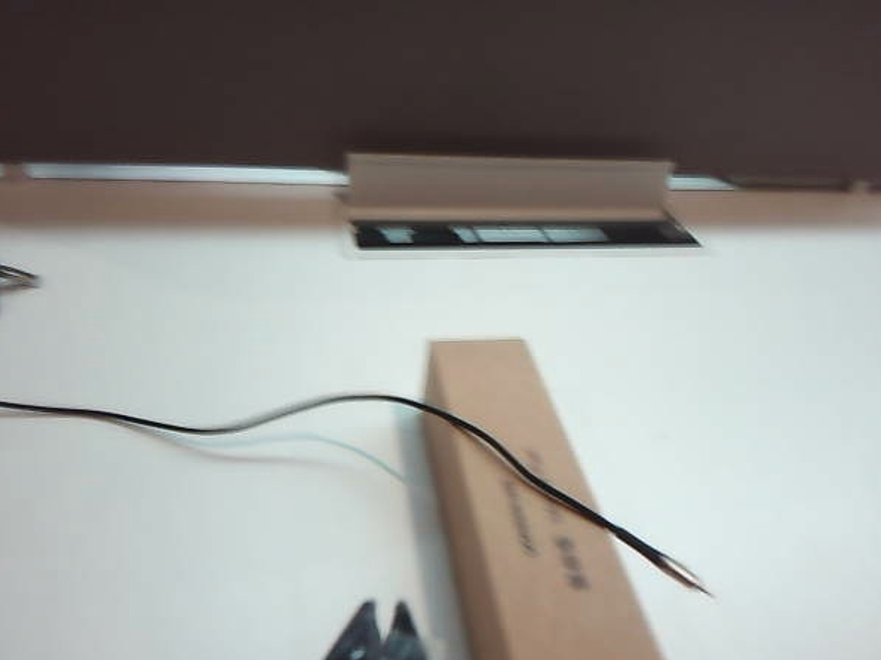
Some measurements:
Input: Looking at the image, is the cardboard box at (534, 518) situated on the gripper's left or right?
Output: right
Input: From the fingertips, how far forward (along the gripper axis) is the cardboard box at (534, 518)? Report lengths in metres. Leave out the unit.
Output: 0.188
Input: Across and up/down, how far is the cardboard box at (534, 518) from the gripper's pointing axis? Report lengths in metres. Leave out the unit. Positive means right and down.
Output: 0.049, 0.151
